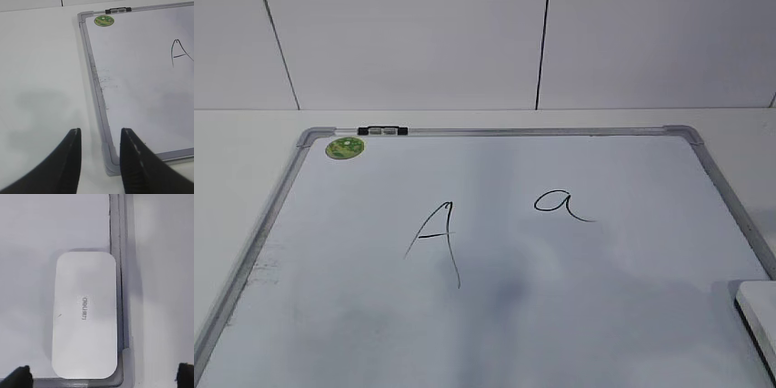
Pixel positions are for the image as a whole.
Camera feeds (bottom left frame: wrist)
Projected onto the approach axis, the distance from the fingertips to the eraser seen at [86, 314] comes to 16.5 centimetres.
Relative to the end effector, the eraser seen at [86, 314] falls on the left.
